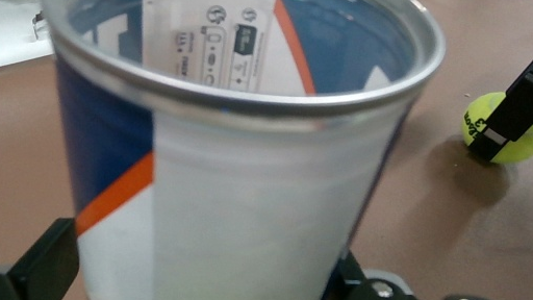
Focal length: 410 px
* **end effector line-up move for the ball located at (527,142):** 281 millimeters to the right, 2 millimeters up.
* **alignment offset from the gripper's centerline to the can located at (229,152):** 12 millimeters to the right, 58 millimeters up.
